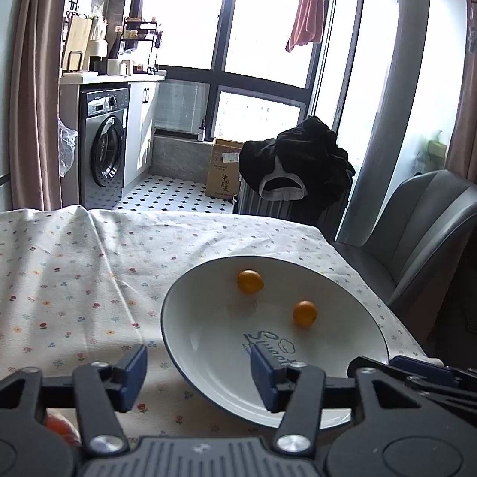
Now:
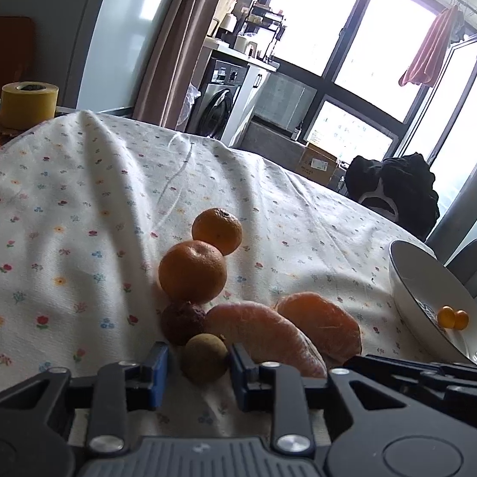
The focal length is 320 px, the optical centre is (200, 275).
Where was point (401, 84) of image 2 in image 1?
[289, 49]
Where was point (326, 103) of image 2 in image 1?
[223, 94]
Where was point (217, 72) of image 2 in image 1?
[92, 104]
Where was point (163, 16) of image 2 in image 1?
[8, 73]
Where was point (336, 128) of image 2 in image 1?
[240, 115]
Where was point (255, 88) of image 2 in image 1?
[146, 103]
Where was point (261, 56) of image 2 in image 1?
[144, 69]
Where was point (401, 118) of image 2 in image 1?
[302, 84]
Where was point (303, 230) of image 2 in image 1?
[80, 295]
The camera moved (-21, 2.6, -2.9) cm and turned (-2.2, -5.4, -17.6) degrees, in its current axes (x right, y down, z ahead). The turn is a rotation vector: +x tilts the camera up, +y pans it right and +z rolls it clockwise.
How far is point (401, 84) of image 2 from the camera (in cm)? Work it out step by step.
Same point in image 1: (289, 49)
Lens distortion: too large to triangulate
Depth ≈ 161.3 cm
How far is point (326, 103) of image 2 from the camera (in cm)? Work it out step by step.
Same point in image 1: (223, 94)
Lens distortion: too large to triangulate
Depth ≈ 232.8 cm
